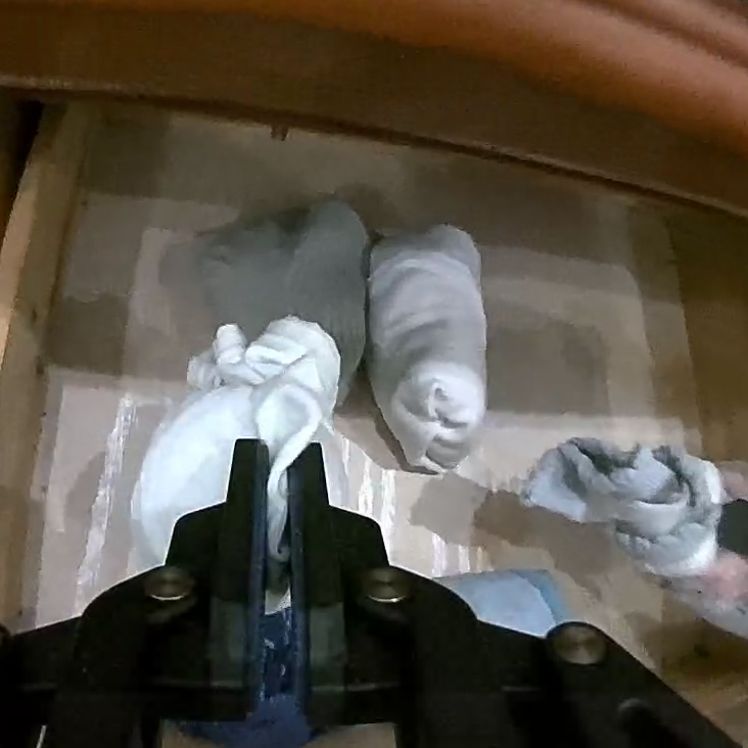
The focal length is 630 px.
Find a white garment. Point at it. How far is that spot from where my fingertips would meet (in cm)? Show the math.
Where the fingertips would meet: pixel (282, 463), depth ≈ 13.1 cm
White garment: pixel (424, 355), depth ≈ 23.7 cm
Ahead = object depth - fingertip depth = 23.7 - 13.1 = 10.6 cm
Right of the fingertips ≈ 5.4 cm
Down from the fingertips ≈ -1.3 cm
Distance = √(ahead² + right² + down²) = √(10.6² + 5.4² + (-1.3)²) = 12.0 cm
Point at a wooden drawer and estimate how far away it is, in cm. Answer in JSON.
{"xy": [634, 322], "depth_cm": 32.7}
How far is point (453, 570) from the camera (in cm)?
25.9
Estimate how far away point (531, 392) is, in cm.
30.0
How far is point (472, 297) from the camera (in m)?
0.258
